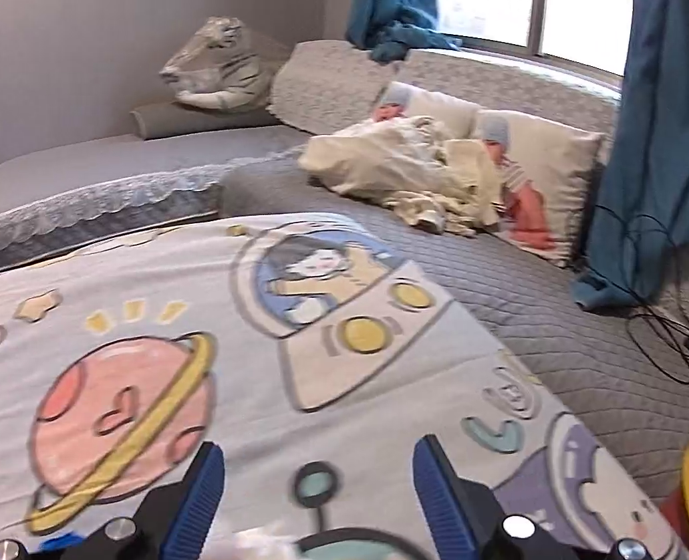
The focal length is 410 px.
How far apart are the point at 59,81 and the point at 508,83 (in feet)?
6.444

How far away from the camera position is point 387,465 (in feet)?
0.818

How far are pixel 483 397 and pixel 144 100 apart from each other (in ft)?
7.173

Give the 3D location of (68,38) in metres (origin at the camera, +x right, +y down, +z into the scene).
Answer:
(-1.288, -1.266, 1.417)

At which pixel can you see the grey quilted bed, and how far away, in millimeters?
(552, 320), 682 millimeters

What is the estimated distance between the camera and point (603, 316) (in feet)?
2.416

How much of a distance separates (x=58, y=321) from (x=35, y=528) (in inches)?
8.71

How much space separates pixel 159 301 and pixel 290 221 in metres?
0.224

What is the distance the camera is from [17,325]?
1.033 feet

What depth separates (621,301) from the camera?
768 millimetres

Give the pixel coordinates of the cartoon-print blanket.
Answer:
[251,360]

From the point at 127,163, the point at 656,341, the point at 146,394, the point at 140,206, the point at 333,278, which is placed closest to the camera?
the point at 146,394

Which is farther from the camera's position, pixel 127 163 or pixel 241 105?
pixel 241 105

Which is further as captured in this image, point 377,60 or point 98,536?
point 377,60

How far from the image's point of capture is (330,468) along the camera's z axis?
0.244m

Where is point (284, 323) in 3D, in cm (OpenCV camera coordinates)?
(-5.4, 3.9, 36.7)

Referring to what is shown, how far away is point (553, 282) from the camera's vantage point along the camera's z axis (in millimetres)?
833

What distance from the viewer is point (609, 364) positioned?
0.587 metres

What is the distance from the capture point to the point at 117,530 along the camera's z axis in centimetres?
6.3
